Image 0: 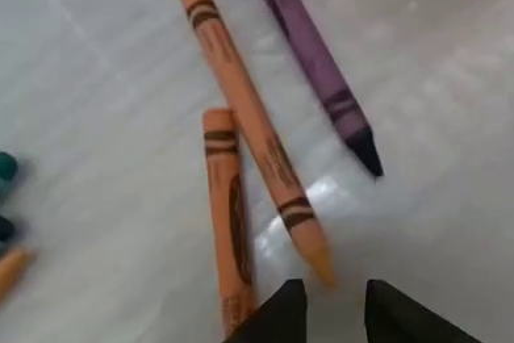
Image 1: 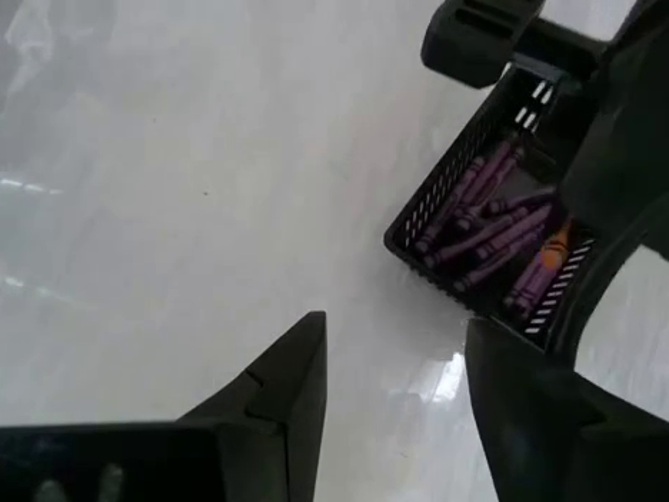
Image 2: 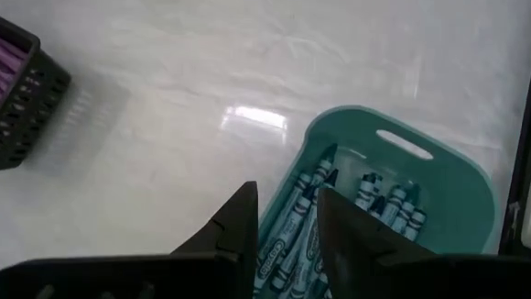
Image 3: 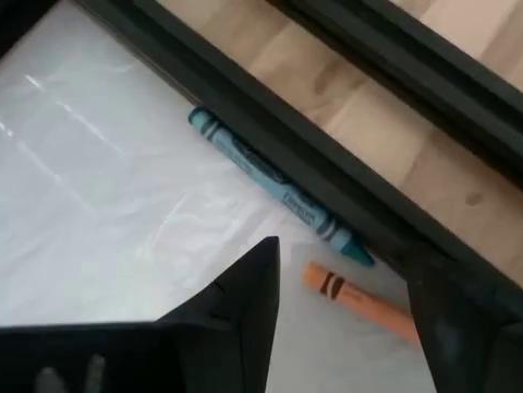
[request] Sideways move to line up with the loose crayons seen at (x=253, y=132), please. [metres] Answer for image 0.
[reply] Left: 0.021 m
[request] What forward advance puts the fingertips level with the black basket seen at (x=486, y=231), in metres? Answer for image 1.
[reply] 0.196 m
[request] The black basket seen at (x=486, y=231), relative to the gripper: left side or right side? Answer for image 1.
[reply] Right
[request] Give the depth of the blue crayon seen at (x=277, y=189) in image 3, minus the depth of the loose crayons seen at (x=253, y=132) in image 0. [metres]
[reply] 0.030 m
